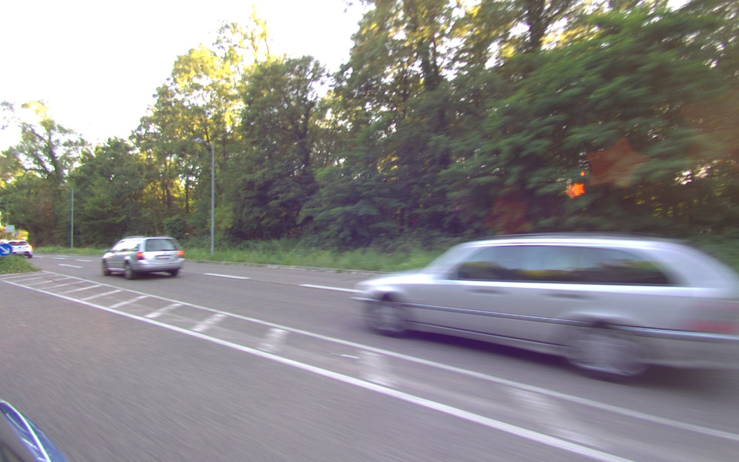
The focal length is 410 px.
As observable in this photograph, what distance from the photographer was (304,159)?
98.3 ft

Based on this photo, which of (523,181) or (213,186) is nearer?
(523,181)

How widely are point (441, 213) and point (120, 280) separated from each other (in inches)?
585

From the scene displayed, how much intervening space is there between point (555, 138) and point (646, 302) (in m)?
14.7

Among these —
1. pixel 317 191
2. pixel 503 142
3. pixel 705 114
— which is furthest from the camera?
pixel 317 191

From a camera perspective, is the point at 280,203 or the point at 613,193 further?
the point at 280,203

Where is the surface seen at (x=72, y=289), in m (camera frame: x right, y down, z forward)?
(-8.52, 1.64, 11.57)

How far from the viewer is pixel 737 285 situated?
3442 millimetres

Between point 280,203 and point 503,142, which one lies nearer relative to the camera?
point 503,142

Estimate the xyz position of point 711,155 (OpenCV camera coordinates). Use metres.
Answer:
(10.19, -2.19, 12.53)

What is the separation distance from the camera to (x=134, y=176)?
51.0 metres

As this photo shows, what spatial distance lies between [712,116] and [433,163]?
12075 millimetres

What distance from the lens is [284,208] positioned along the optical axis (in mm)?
29344

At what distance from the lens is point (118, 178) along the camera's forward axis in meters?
48.6

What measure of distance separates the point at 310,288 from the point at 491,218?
11.4 m

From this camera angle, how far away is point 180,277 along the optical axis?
14.9 m

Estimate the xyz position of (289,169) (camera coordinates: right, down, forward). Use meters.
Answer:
(-5.80, -4.36, 29.57)

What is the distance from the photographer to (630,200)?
1665 centimetres

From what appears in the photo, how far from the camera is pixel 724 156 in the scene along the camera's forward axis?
13596mm

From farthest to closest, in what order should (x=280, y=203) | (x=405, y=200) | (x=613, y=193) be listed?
(x=280, y=203), (x=405, y=200), (x=613, y=193)

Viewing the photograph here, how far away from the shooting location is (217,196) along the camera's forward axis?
137ft

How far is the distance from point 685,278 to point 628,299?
47cm

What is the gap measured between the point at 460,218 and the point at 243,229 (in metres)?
18.4
